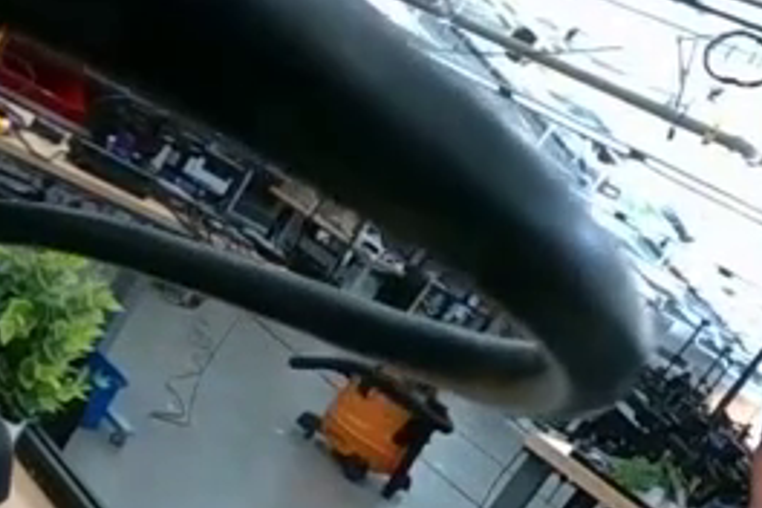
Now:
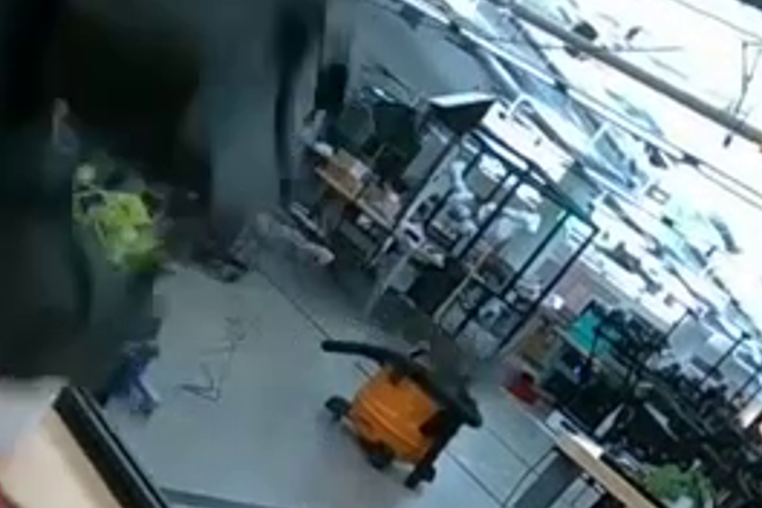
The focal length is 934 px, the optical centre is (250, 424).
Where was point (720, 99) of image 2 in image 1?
[660, 94]
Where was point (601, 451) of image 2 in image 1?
[571, 448]
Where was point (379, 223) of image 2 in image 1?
[338, 237]
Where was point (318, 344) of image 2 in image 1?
[286, 362]
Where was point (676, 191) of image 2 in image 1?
[626, 186]
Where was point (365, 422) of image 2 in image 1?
[337, 436]
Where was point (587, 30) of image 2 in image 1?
[526, 35]
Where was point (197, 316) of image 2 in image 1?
[163, 343]
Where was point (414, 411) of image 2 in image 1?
[385, 421]
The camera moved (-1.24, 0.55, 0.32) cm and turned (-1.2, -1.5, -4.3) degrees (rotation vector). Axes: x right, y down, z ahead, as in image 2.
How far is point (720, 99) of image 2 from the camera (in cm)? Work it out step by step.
Match in image 1: (660, 94)
Lens distortion: small
Corrected for the turn = (660, 94) rotated by (1.2, 1.5, 4.3) degrees = (718, 101)
Shift in x = 718 - 720 = -2 px, too small to triangulate
Depth by eye ≈ 390.0 cm
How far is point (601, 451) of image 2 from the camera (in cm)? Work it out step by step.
Match in image 1: (571, 448)
Lens distortion: small
Corrected for the turn = (571, 448) rotated by (1.2, 1.5, 4.3) degrees = (596, 454)
Shift in x = 596 - 601 = -5 px, too small to triangulate
Depth by eye ≈ 244.0 cm
